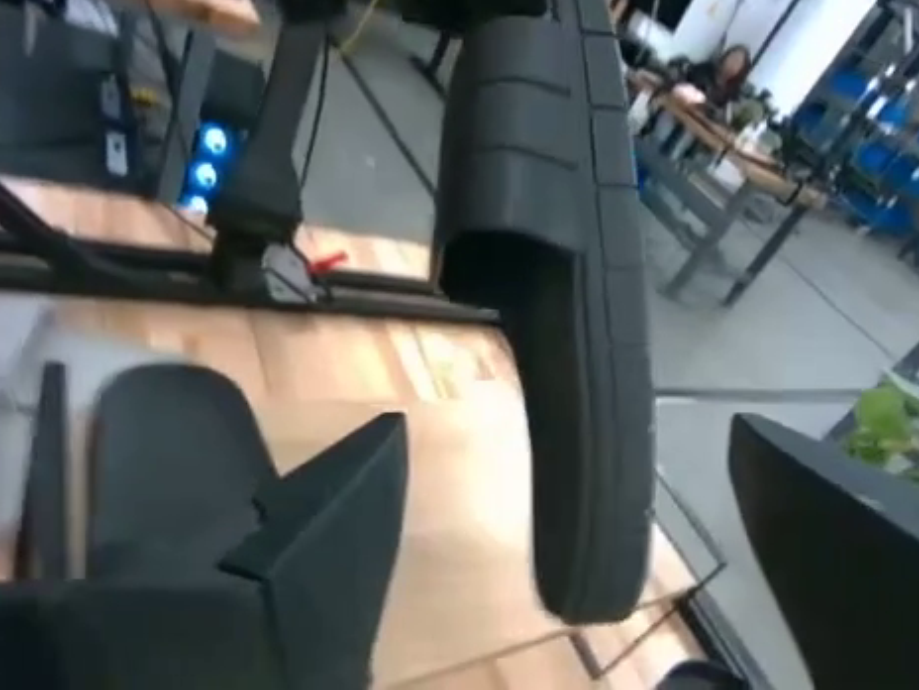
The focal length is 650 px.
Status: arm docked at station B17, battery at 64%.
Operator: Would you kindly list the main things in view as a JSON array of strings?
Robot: ["black slide sandals", "gripper fingers", "wooden table", "black metal rail", "blue lights", "green plant", "blue bins", "person in the background"]
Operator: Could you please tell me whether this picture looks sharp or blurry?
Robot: Somewhat blurry
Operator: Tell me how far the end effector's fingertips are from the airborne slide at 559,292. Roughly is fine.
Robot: Roughly 109 millimeters
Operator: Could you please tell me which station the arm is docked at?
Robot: Station B17
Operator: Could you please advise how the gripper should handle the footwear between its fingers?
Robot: Grip it gently but firmly across the sole, and lower it slowly onto the table before letting go.
